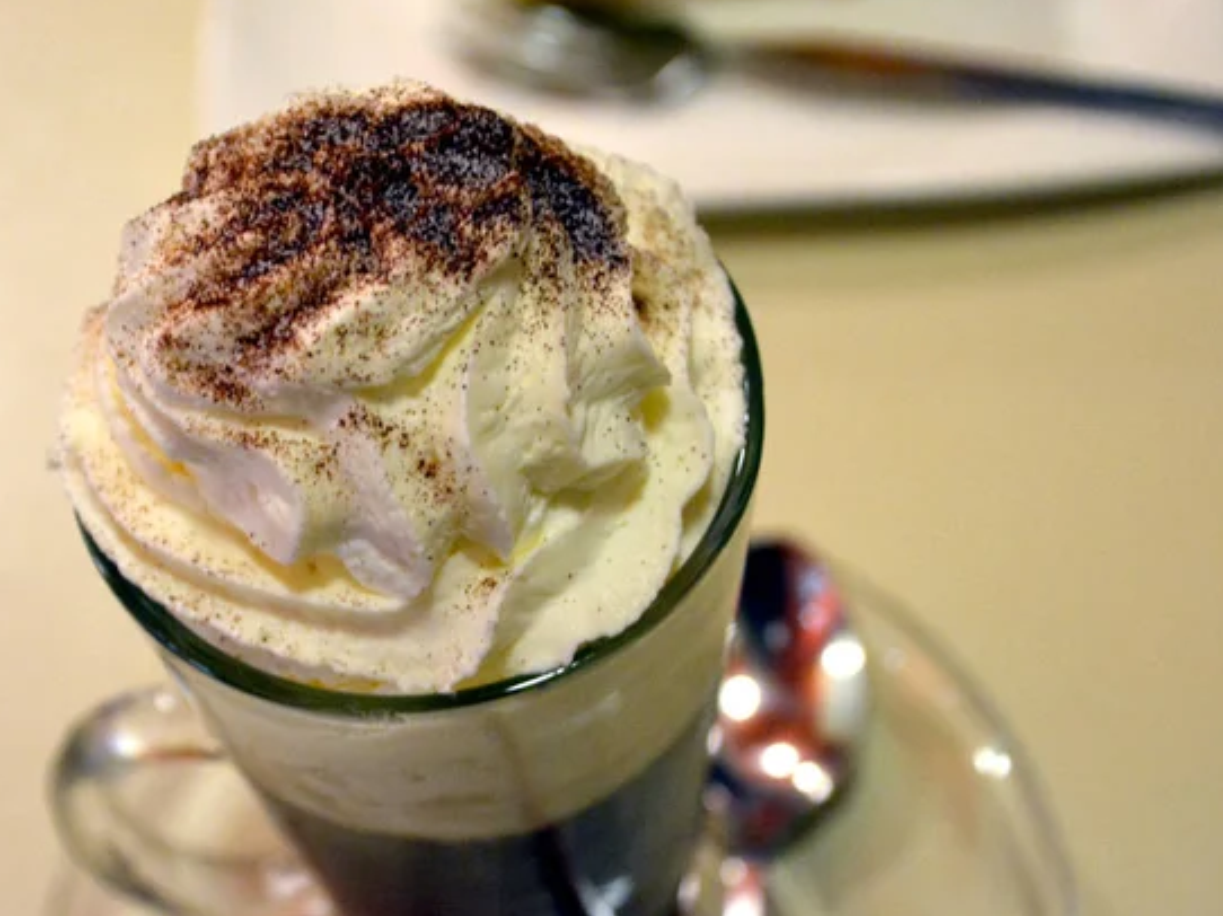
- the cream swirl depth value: 19.7 centimetres.
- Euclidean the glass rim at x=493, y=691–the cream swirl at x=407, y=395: 3.0 centimetres.
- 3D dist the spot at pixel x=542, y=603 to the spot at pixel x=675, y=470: 2.0 centimetres.
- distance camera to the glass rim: 19.3 centimetres.
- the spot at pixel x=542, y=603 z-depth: 19.8 centimetres.
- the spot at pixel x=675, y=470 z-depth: 20.4 centimetres.
